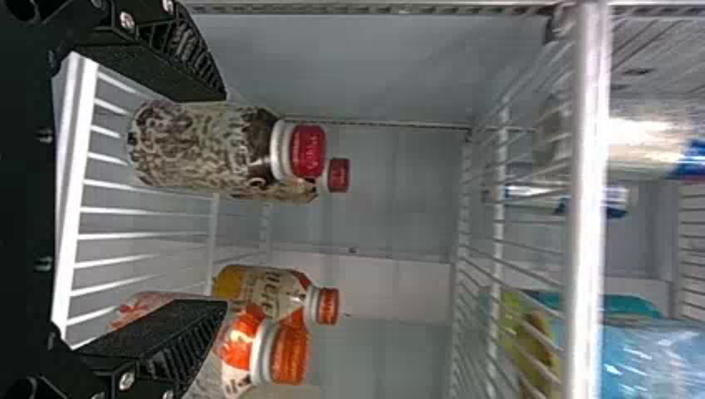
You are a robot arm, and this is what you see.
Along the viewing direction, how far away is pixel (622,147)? 20.4 cm
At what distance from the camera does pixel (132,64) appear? 12.8 cm
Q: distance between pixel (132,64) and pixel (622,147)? 24.5 cm
